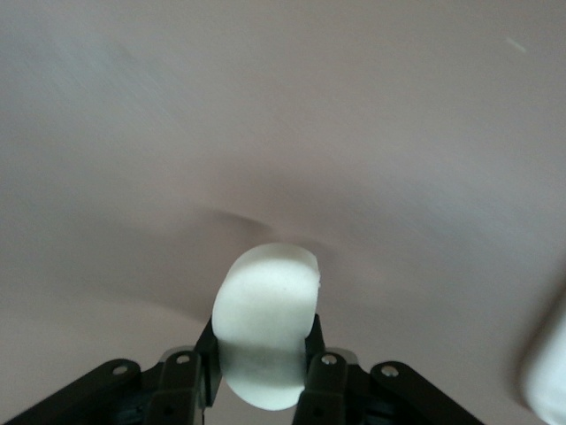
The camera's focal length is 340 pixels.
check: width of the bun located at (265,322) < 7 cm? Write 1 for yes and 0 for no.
1
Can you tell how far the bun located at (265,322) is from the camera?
12.8 cm
